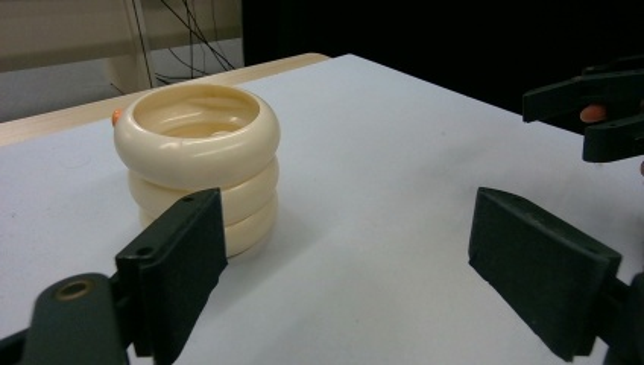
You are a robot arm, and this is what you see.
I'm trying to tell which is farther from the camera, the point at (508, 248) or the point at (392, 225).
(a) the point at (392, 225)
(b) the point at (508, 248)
a
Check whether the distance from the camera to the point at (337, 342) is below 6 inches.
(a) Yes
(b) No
b
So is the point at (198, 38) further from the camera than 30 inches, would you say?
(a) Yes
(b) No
a
